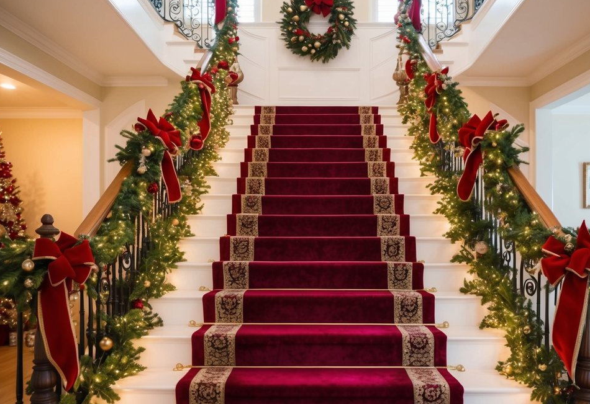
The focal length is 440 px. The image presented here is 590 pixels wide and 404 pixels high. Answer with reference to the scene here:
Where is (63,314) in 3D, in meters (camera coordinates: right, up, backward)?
(-0.95, -0.47, -1.86)

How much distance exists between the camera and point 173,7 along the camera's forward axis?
21.5 ft

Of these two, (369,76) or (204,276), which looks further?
(369,76)

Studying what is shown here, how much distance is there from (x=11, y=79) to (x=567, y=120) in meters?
8.04

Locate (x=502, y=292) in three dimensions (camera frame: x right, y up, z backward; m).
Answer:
(1.27, -0.55, -2.62)

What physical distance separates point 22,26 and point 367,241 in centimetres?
386

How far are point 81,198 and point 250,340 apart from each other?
526 centimetres

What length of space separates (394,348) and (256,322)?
88cm

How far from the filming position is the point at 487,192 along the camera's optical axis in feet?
9.06

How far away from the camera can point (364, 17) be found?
7543 mm

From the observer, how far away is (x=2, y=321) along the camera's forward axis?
5145mm

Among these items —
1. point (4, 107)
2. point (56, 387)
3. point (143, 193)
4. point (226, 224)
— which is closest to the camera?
point (56, 387)

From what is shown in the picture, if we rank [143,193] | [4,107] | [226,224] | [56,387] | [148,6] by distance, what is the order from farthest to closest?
[4,107] > [148,6] > [226,224] > [143,193] > [56,387]

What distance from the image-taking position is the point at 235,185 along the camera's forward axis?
421 cm

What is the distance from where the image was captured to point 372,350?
250cm

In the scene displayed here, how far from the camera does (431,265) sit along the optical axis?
3.04 metres

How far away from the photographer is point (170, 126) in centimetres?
299

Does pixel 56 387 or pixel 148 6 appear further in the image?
pixel 148 6

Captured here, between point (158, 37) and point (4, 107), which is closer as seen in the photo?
point (158, 37)

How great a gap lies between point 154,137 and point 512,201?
2223 mm

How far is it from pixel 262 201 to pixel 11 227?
3.52 metres

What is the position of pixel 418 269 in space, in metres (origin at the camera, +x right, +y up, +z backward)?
(0.86, -0.47, -3.02)

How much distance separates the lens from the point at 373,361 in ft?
8.16
